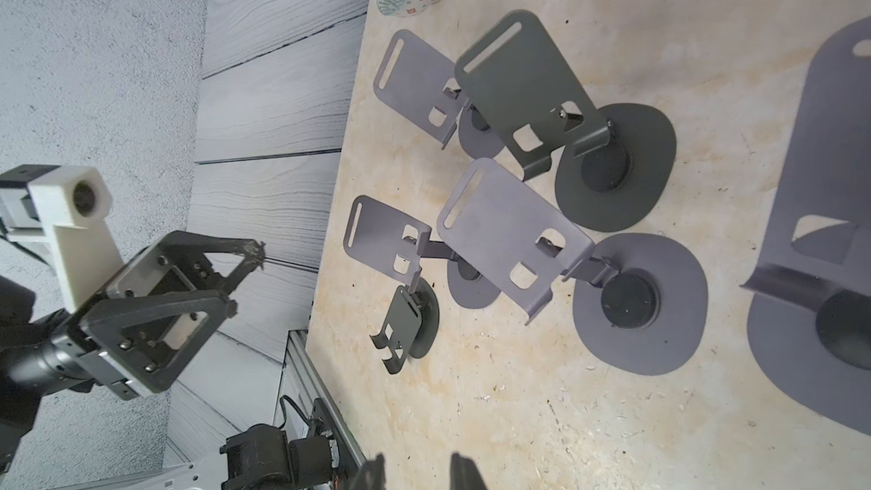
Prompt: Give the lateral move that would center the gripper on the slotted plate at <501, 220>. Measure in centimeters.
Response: right: 4.6 cm

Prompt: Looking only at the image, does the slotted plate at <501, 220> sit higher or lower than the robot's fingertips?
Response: higher

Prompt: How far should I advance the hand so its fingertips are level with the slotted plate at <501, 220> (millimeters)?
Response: 145 mm

